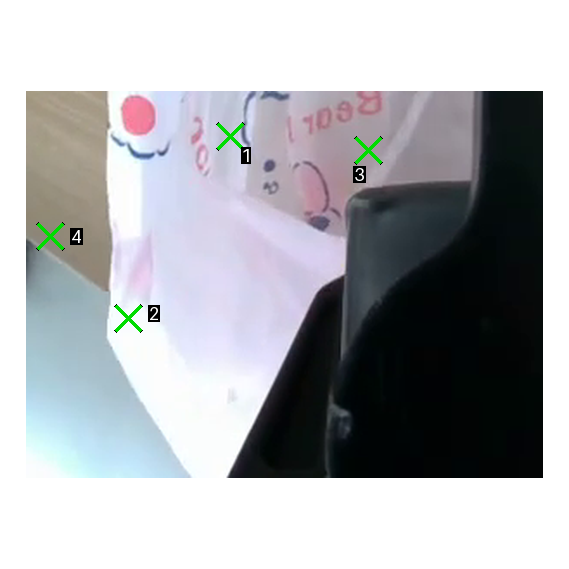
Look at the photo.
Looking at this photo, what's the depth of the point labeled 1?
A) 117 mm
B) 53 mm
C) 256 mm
C
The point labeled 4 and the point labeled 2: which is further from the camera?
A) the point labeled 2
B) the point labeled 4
B
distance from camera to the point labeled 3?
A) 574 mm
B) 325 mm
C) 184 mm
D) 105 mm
B
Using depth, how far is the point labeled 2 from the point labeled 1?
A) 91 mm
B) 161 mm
A
